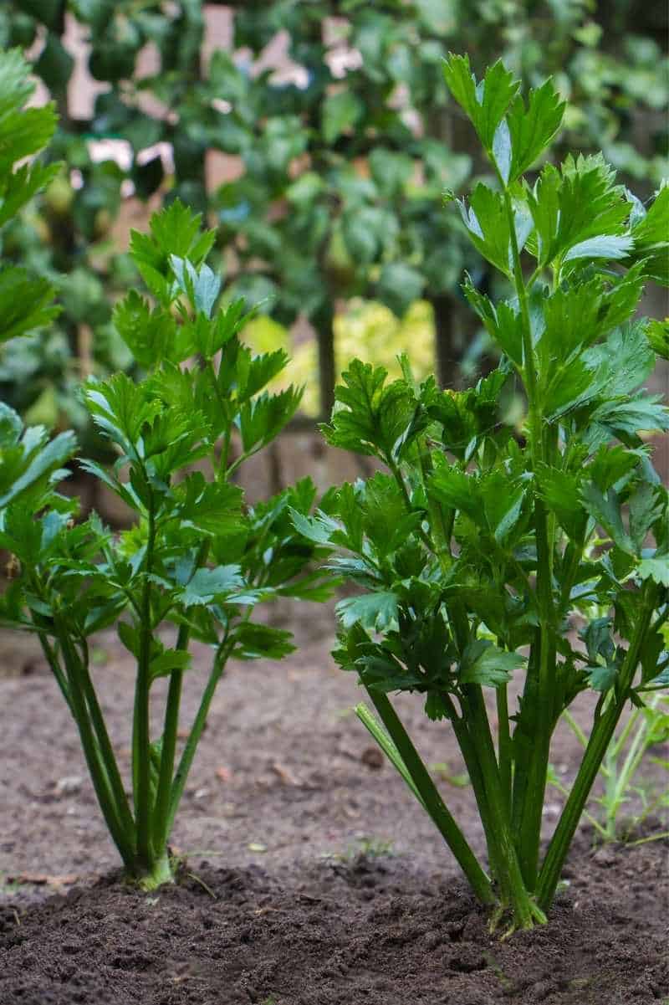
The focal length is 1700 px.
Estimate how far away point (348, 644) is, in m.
1.02
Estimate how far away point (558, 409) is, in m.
0.98
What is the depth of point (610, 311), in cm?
97.8
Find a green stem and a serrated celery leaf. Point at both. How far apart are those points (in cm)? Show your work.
Green stem: pixel (545, 600), depth ≈ 99.4 cm
Serrated celery leaf: pixel (533, 125), depth ≈ 96.3 cm
Gap in the image plane ≈ 27.1 cm
Depth gap = 99.4 - 96.3 = 3.1 cm
Distance = sqrt(gap in the image plane^2 + depth gap^2) = sqrt(27.1^2 + 3.1^2) = 27.3 cm
